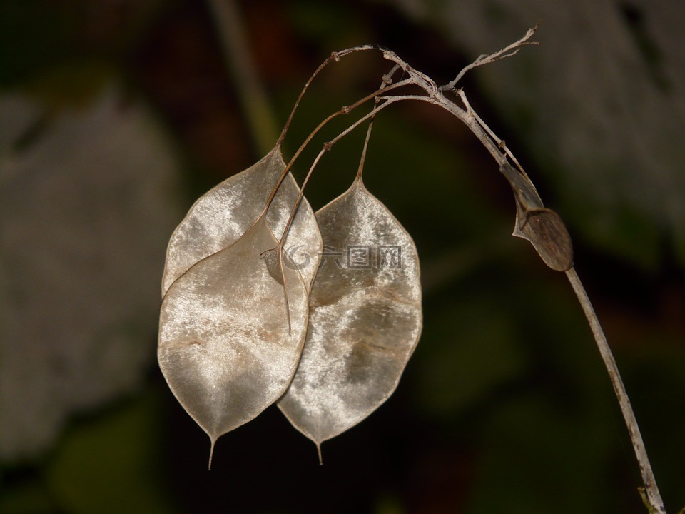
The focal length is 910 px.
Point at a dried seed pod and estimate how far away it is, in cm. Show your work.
Pixel: (355, 318)
Edges: (319, 447), (379, 203)
Size in pixels = sqrt((379 - 319)**2 + (447 - 203)**2) = 251 px
Actual size ~ 5.2 cm
Distance = focal length * actual size / size in pixels = 910 * 5.2 / 251 = 18.9 cm
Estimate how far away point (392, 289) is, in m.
0.188
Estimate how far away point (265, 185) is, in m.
0.190
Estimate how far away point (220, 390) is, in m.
0.180
